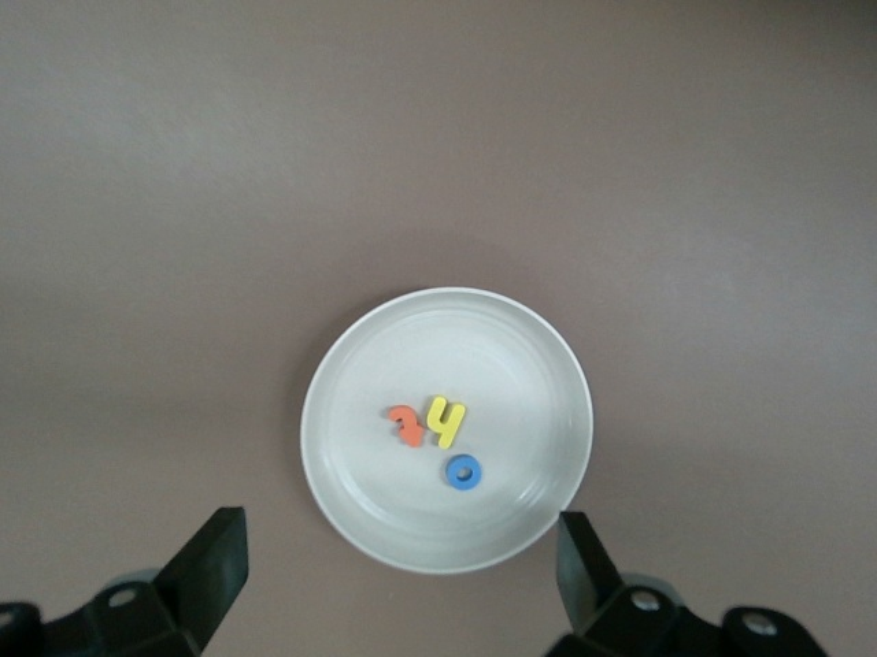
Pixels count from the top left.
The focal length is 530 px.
> Do you know how wide the beige plate located at (521, 363) is? Give it in centimetres. Format: JSON
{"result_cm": 19.9}
